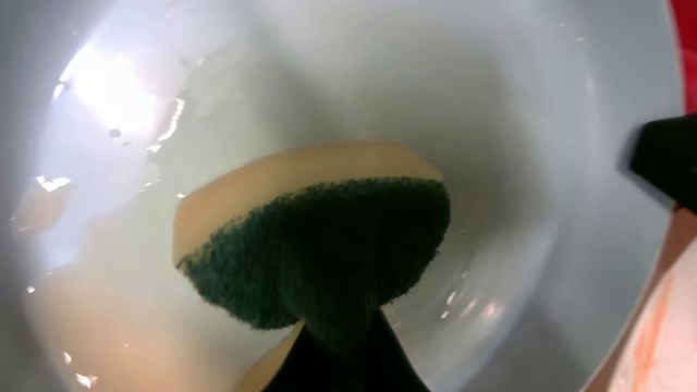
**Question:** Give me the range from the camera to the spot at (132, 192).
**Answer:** 8.2 cm.

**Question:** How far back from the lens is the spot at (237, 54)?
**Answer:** 8.2 cm.

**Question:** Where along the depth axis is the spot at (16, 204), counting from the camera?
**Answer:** 7.7 cm.

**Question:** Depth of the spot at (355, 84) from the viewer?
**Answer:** 9.1 cm.

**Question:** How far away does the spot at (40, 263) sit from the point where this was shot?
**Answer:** 8.1 cm.

